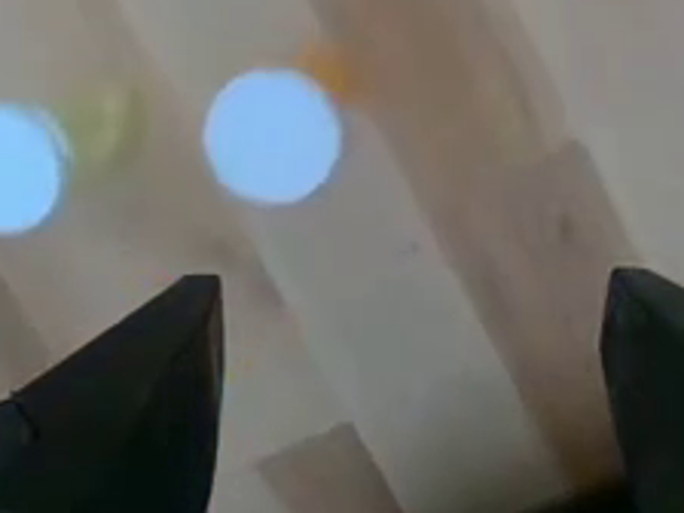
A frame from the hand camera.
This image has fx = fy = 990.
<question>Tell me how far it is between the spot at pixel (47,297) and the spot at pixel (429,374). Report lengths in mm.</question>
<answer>Roughly 106 mm</answer>
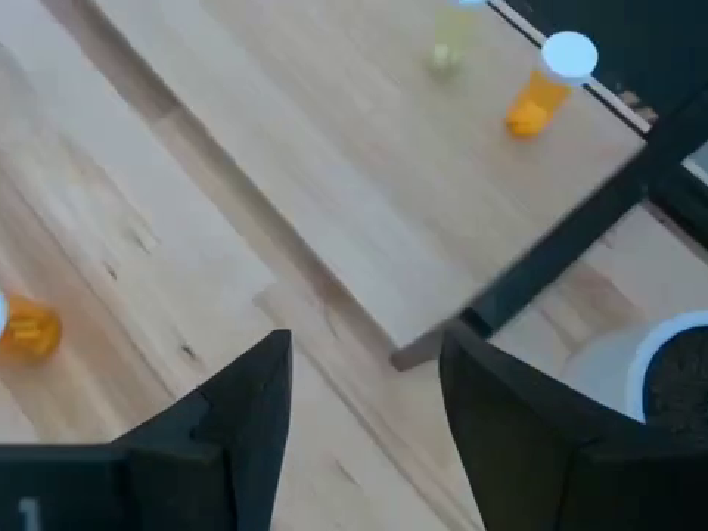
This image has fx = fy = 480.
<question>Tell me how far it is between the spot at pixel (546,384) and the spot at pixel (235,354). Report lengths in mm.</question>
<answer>Roughly 245 mm</answer>
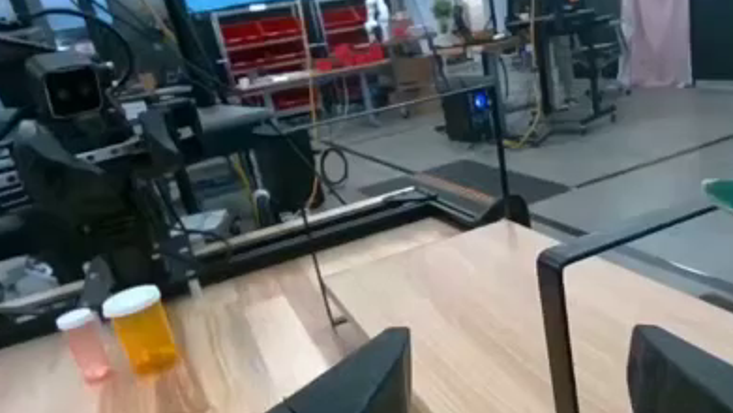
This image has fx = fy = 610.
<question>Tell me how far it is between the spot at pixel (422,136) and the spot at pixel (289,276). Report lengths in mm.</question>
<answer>Roughly 2601 mm</answer>
